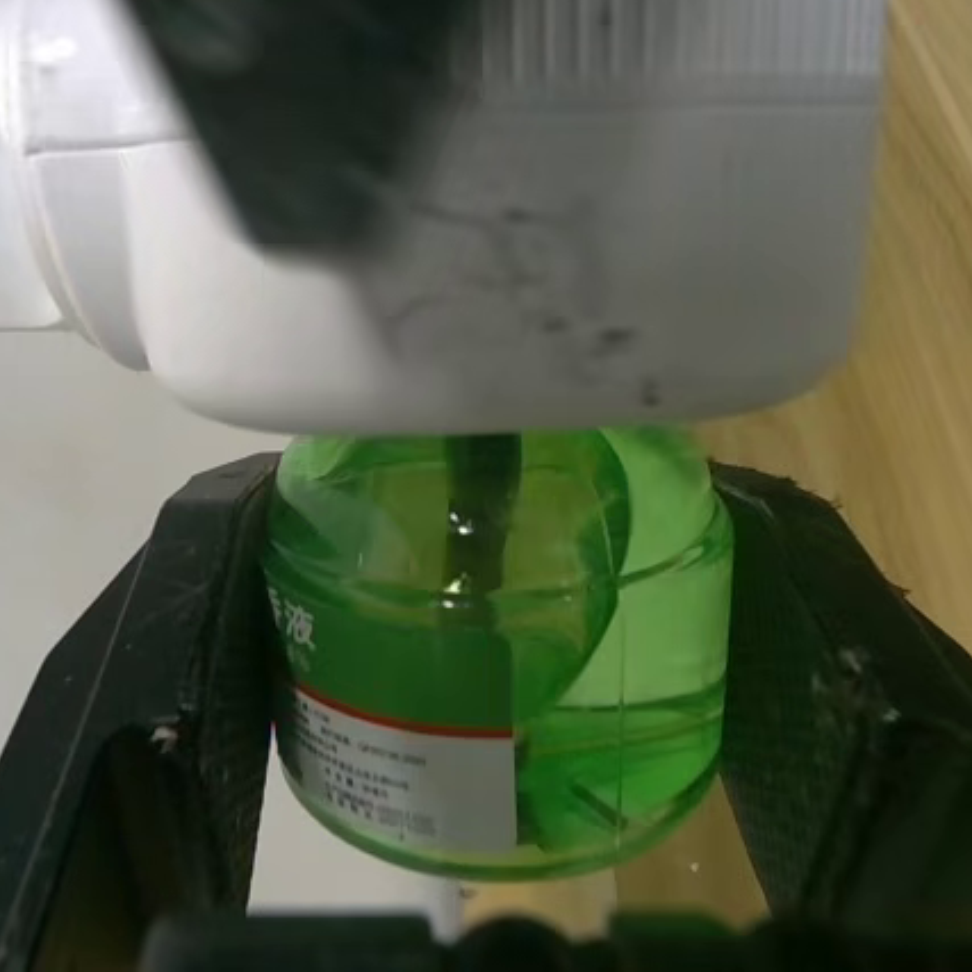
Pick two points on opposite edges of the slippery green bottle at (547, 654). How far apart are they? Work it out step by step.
True size ≈ 3.6 cm
Opposite edges: (284, 663), (725, 648)
Apparent size = sqrt((725 - 284)^2 + (663 - 648)^2) = 441 px
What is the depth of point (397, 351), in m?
0.05
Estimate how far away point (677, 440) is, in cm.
7.5
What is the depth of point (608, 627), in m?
0.07
